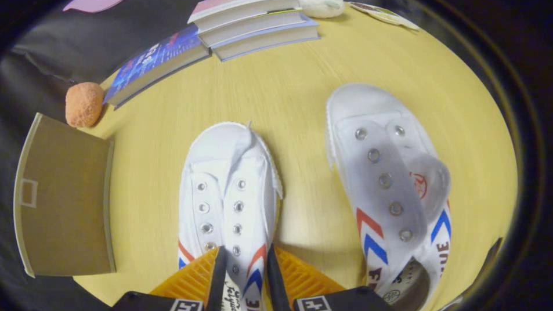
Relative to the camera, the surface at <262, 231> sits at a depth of 12.0 cm.
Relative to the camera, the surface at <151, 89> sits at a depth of 28.8 cm.
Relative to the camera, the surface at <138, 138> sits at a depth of 25.1 cm.
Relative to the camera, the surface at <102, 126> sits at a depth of 31.2 cm.
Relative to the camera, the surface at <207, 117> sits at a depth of 22.4 cm.
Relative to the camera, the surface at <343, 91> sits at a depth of 14.7 cm.
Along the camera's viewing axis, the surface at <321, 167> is 17.3 cm out.
